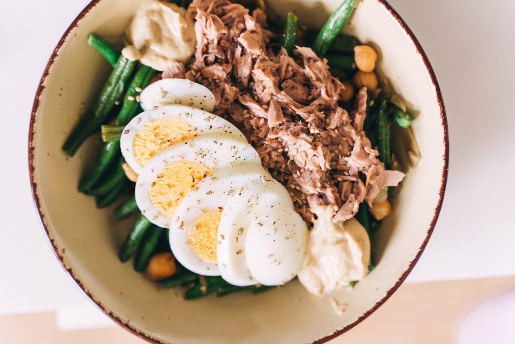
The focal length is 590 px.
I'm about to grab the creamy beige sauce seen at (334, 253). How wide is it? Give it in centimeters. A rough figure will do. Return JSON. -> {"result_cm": 3}
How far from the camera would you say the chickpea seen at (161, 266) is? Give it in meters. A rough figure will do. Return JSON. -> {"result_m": 0.27}
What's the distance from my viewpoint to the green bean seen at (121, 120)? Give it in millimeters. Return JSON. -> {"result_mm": 252}
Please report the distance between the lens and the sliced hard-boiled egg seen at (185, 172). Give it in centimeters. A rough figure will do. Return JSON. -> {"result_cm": 24}
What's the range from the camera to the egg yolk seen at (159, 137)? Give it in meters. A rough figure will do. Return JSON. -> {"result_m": 0.24}
